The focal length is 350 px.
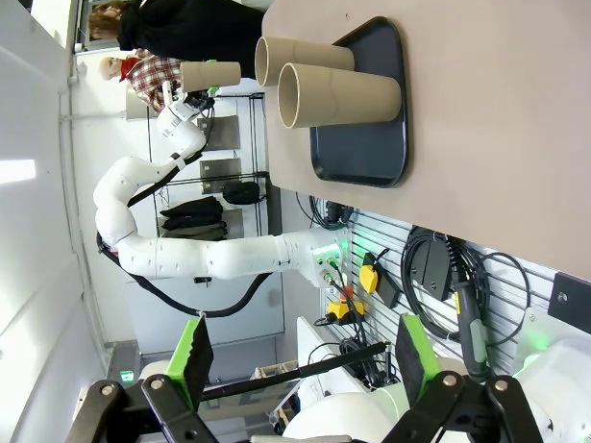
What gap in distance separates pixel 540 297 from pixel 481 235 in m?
0.179

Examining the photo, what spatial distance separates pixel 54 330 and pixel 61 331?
9.05 inches

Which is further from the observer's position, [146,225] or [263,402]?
[146,225]

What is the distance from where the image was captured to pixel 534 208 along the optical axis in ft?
0.911

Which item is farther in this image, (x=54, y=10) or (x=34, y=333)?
(x=54, y=10)

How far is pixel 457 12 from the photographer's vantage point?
1.050 feet

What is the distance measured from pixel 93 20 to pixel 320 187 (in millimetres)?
1909

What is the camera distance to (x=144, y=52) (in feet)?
6.564

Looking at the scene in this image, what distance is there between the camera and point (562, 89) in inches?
8.88

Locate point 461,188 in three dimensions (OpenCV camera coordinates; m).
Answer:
(0.195, -0.039, 0.374)

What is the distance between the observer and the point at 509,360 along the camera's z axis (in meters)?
0.458

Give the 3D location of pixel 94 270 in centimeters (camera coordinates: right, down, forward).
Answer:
(-252.5, 60.5, 382.8)

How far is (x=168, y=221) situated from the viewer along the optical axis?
3807 mm

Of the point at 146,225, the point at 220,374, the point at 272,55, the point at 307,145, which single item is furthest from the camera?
the point at 220,374

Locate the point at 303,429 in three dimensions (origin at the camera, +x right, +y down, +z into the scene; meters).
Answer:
(0.007, 0.177, 0.259)

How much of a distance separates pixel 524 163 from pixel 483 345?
0.335 metres

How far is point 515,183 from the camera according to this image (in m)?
0.298

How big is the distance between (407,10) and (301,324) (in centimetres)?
110.5

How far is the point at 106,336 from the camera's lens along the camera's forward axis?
399.5 centimetres

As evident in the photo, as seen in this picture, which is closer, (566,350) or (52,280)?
(566,350)

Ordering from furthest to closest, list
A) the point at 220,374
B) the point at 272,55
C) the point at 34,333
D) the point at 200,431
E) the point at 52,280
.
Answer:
the point at 220,374
the point at 52,280
the point at 34,333
the point at 272,55
the point at 200,431

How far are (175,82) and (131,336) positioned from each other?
3505 mm

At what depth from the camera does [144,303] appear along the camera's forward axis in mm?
3761
